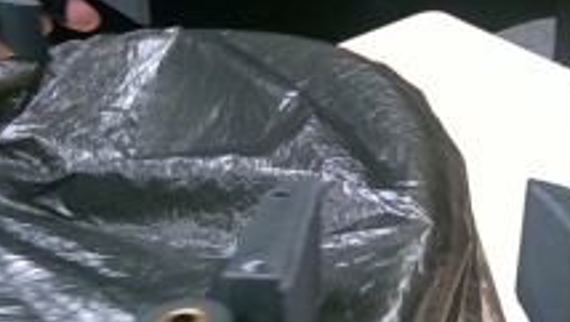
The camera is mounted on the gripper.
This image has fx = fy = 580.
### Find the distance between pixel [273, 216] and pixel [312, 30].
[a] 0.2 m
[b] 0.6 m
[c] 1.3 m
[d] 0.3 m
c

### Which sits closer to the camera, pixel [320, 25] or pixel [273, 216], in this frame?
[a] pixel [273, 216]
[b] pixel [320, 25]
a

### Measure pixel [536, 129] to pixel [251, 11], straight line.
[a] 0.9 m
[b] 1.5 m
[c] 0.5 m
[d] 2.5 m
a

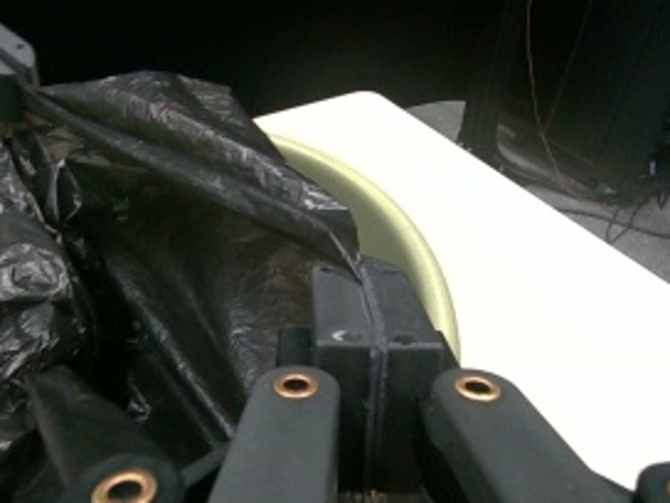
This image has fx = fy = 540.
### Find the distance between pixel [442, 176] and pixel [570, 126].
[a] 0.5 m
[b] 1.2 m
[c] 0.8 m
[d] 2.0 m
b

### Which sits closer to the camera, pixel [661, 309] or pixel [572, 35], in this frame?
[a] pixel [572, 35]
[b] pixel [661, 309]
b

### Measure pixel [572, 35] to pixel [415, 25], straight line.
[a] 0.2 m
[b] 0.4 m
b

